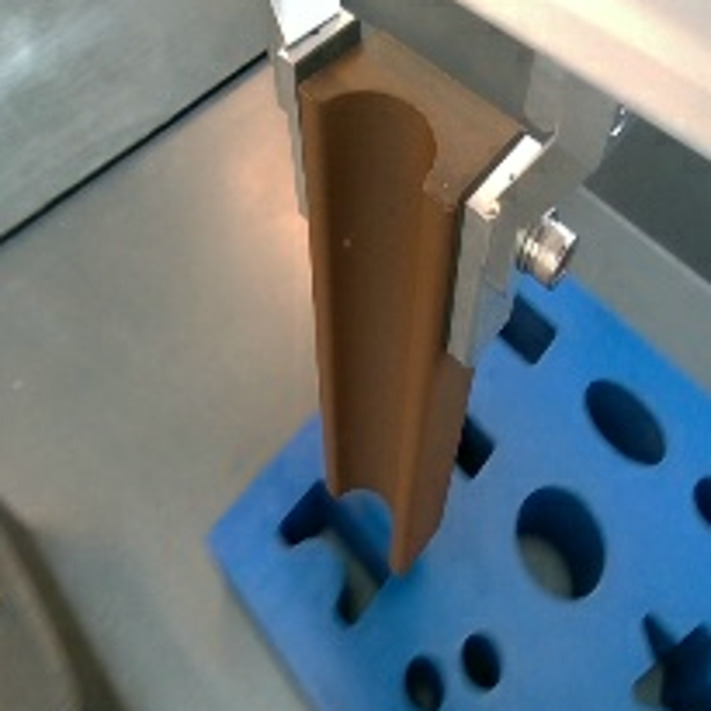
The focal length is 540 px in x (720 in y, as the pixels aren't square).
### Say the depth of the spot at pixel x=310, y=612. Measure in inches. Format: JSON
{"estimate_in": 9.5}

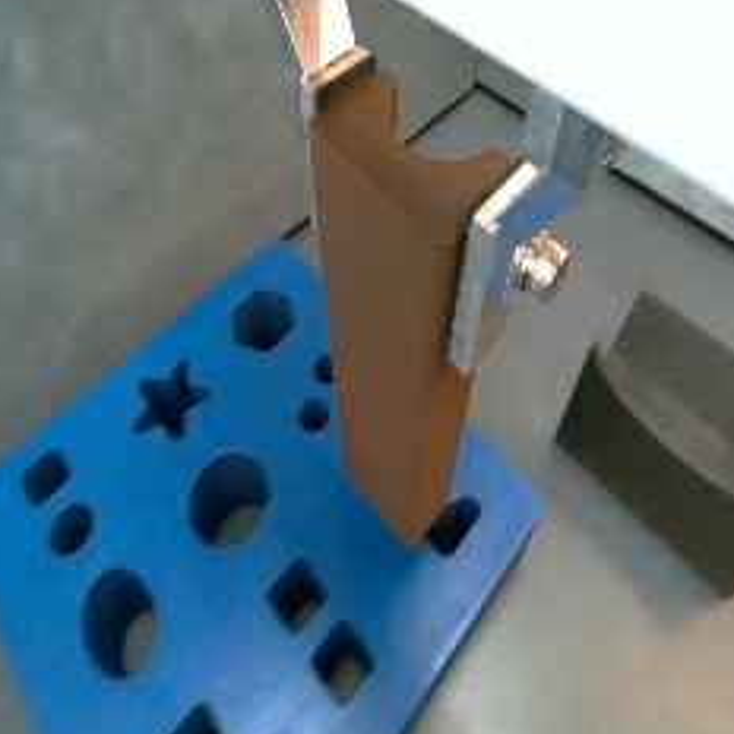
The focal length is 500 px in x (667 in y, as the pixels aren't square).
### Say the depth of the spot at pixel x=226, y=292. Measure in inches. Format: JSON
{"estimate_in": 13.5}

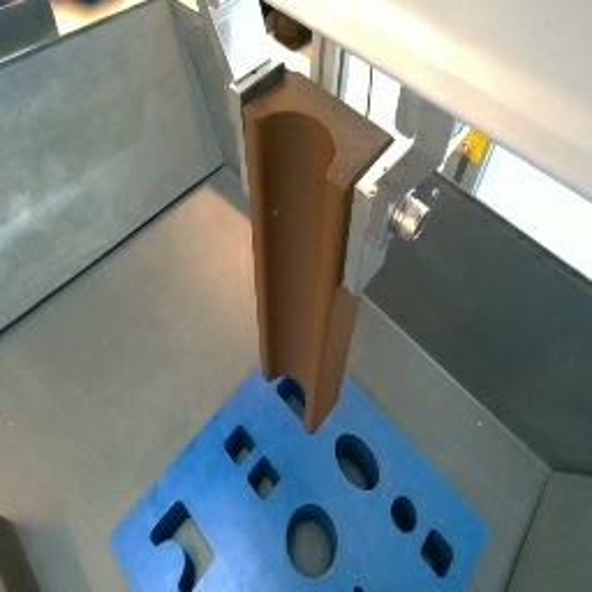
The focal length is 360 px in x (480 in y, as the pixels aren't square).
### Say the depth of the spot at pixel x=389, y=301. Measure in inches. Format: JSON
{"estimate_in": 17.8}

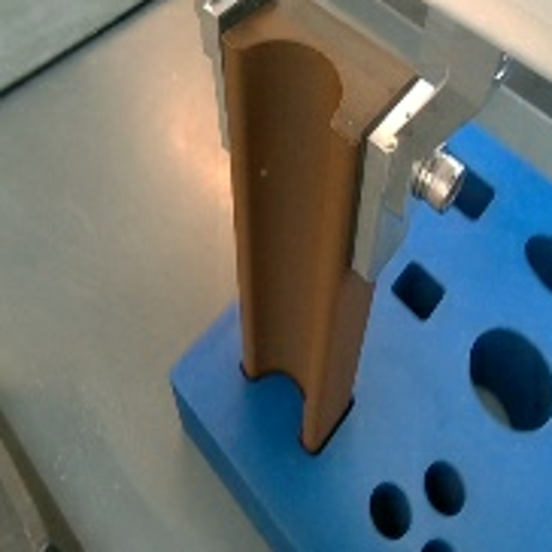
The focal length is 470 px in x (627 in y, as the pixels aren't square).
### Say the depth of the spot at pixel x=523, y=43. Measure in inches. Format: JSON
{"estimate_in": 2.8}

